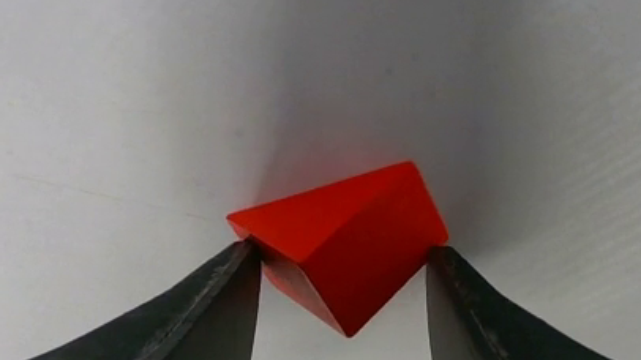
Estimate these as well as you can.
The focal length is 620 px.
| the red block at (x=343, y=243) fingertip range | 2.3 centimeters. |
